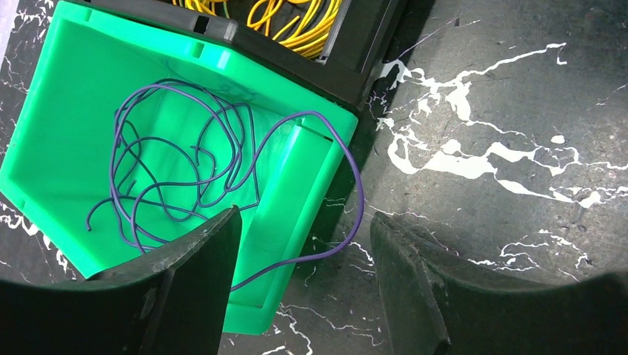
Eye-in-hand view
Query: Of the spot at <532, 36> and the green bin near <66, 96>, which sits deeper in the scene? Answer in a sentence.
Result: In this photo, of the spot at <532, 36> and the green bin near <66, 96>, the more distant one is the green bin near <66, 96>.
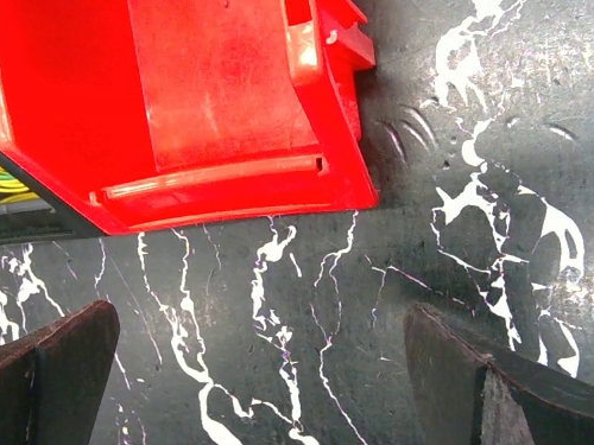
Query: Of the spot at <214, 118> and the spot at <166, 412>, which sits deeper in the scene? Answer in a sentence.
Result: In this photo, of the spot at <214, 118> and the spot at <166, 412>, the more distant one is the spot at <166, 412>.
